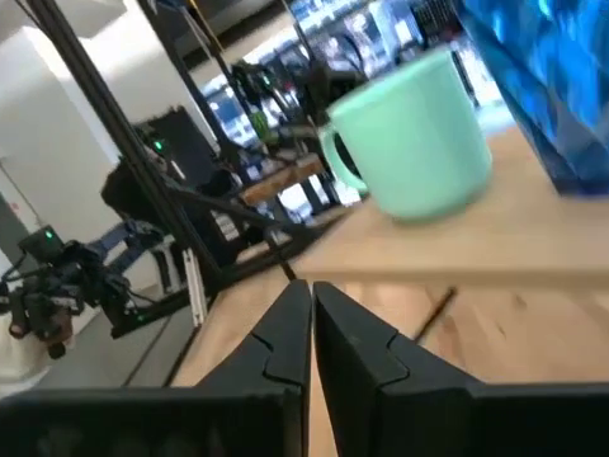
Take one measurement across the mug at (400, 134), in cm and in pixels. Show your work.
Real span ≈ 9.0 cm
Edges: (377, 78), (434, 216)
Apparent span = √((434 - 377)² + (216 - 78)²) = 149 px
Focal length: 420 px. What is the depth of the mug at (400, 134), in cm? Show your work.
Depth = focal length · real span / apparent span = 420 · 9.0 / 149 = 25.4 cm
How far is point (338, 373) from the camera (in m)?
0.083
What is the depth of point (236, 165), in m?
2.503
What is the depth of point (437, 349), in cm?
38.4
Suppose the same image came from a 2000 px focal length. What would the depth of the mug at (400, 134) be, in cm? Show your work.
Depth = focal length · real span / apparent span = 2000 · 9.0 / 149 = 120.8 cm
